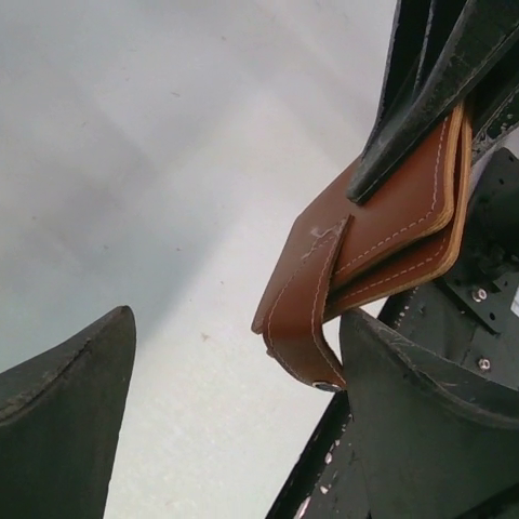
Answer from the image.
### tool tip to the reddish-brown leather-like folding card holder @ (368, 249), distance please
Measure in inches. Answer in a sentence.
The gap between the jaw tips and the reddish-brown leather-like folding card holder @ (368, 249) is about 1.8 inches.

